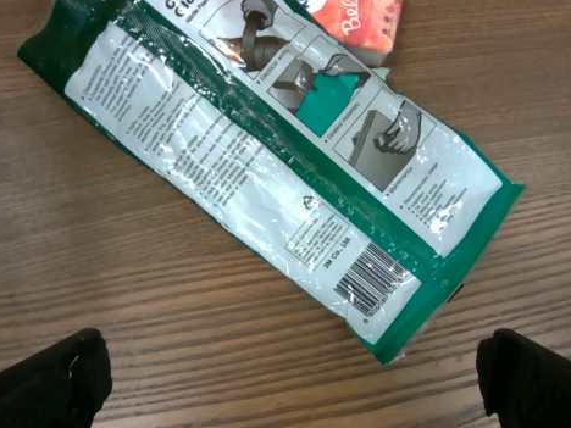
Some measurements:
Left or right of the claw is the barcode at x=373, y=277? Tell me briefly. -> Measured against the claw, the barcode at x=373, y=277 lies right.
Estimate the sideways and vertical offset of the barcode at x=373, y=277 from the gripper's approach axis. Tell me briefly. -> It's 4.3 cm to the right and 6.5 cm down.
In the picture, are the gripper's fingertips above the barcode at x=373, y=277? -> No.
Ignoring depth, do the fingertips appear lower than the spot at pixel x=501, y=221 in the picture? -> Yes.
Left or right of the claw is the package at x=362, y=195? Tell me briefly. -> Measured against the claw, the package at x=362, y=195 lies right.
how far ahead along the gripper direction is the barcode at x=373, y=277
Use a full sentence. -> Ignoring sideways offset, the barcode at x=373, y=277 is ahead of the fingertips along the tool axis by 12.0 cm.
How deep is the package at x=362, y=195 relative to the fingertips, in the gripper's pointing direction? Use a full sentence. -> Depth-wise, along the approach, the package at x=362, y=195 lies in front of the fingers by 13.5 cm.
